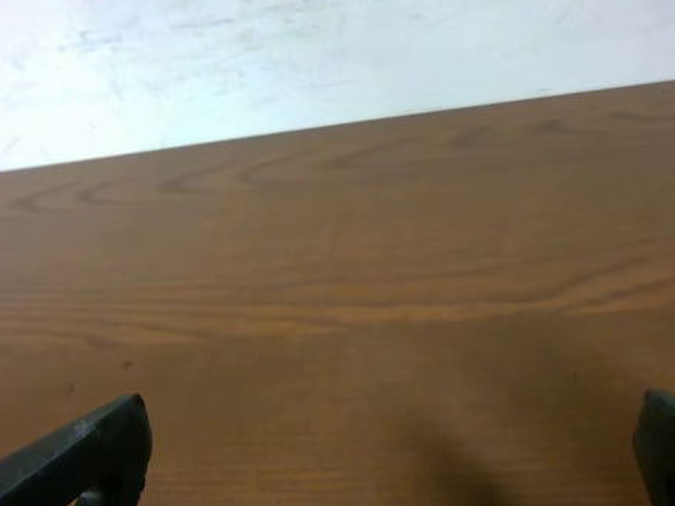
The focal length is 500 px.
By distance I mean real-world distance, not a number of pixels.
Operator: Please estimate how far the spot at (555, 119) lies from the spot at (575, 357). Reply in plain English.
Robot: The distance separating the spot at (555, 119) and the spot at (575, 357) is roughly 12.9 in.
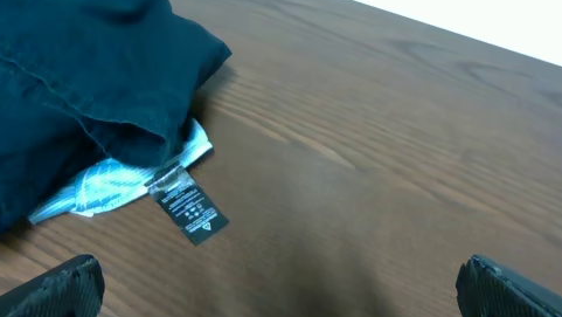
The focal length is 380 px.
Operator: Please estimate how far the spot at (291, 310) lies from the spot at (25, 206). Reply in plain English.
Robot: The distance separating the spot at (291, 310) and the spot at (25, 206) is roughly 6.7 in.
